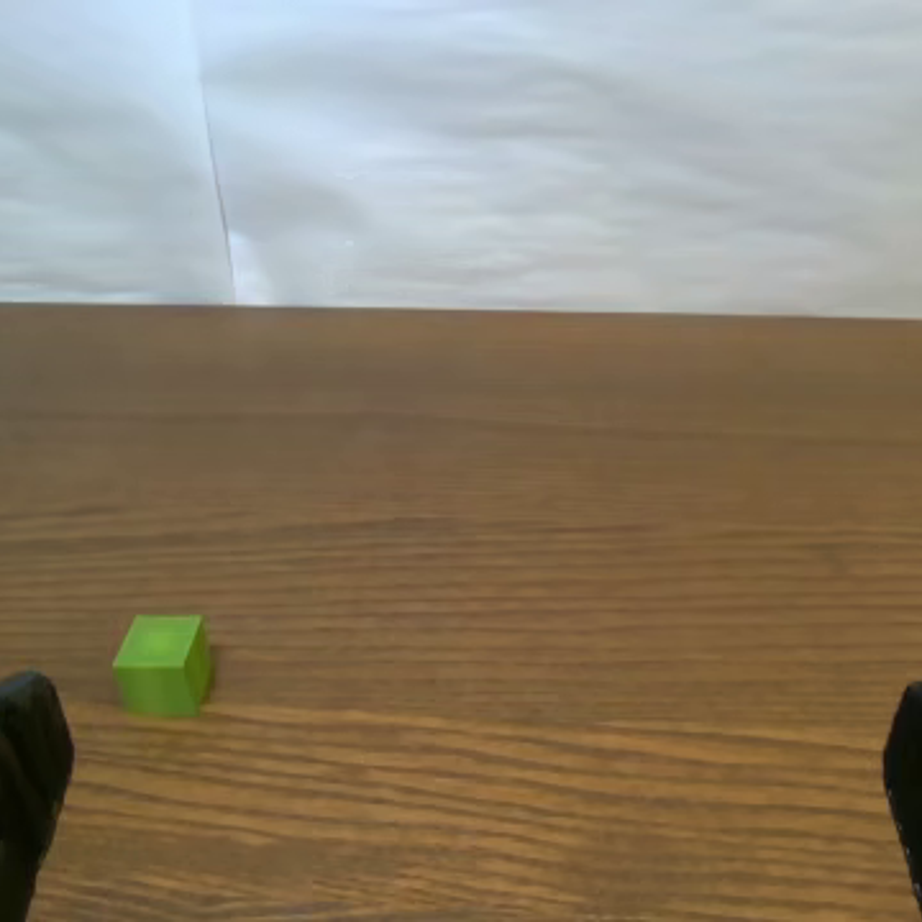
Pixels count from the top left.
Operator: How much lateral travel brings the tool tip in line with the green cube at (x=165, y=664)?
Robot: Estimate: 11.6 centimeters to the left.
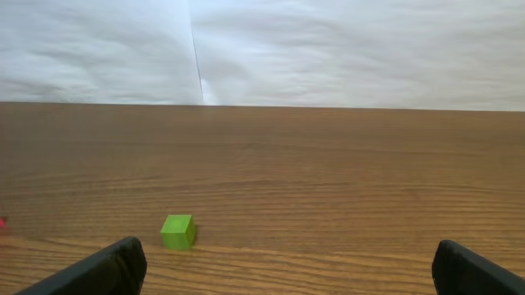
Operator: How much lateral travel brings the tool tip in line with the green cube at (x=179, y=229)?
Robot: Estimate: 11.7 centimeters to the left.
